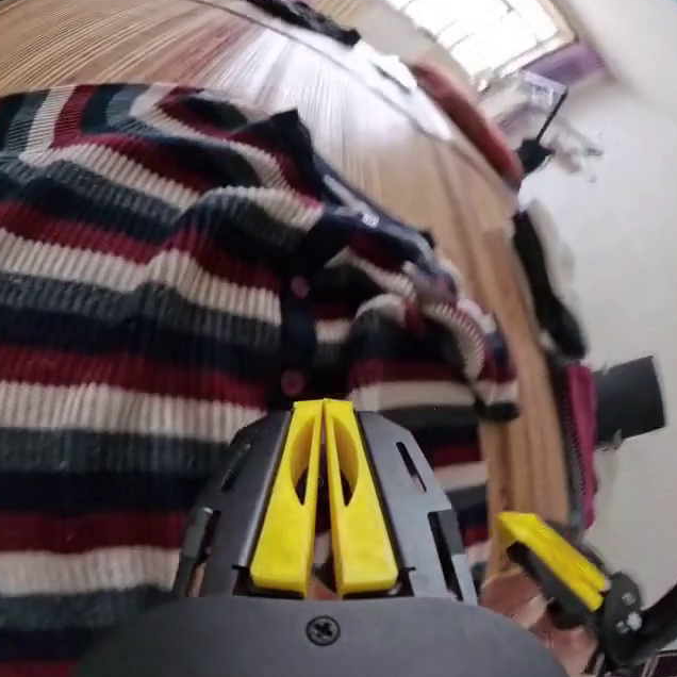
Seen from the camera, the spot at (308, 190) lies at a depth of 36.0 cm.
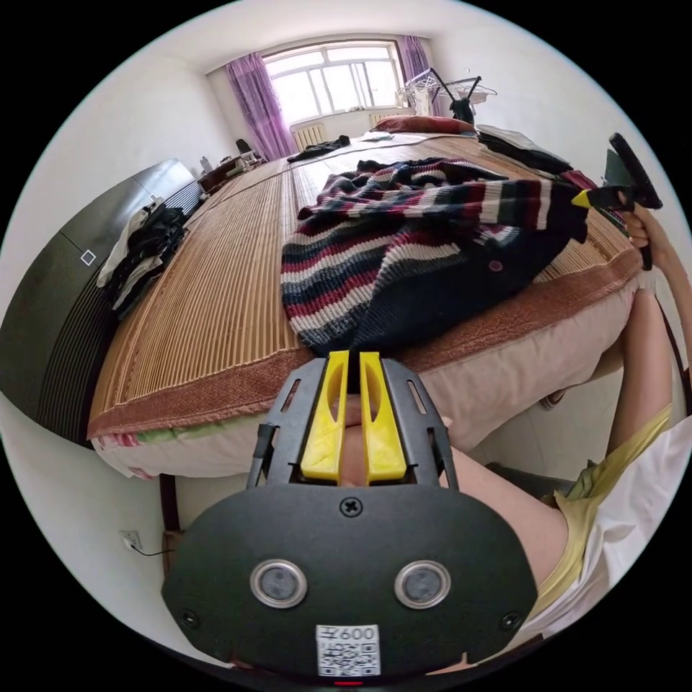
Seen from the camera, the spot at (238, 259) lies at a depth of 46.0 cm.
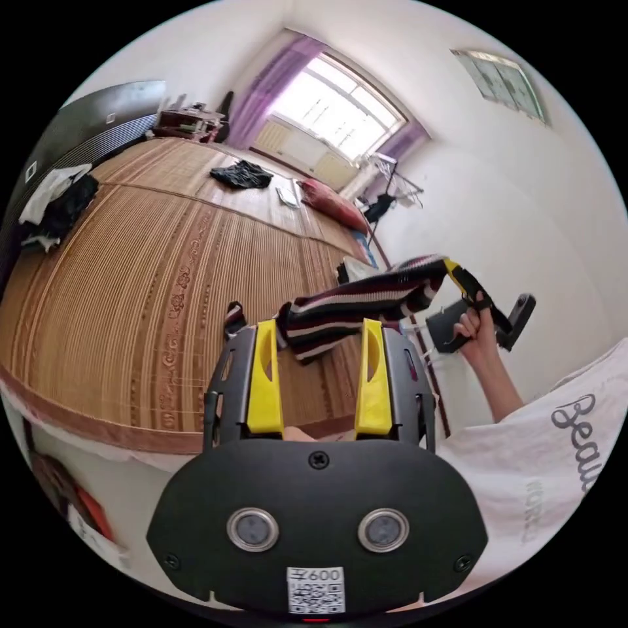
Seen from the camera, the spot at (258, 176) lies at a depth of 141.3 cm.
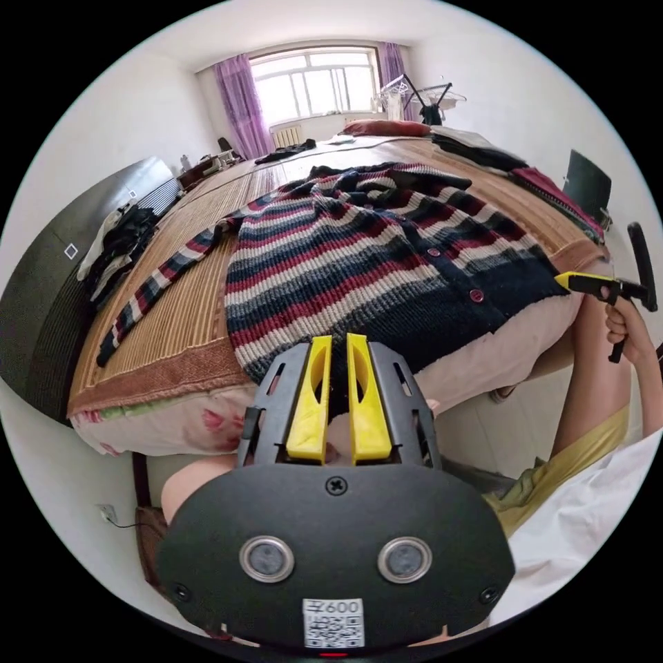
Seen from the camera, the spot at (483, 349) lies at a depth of 24.8 cm.
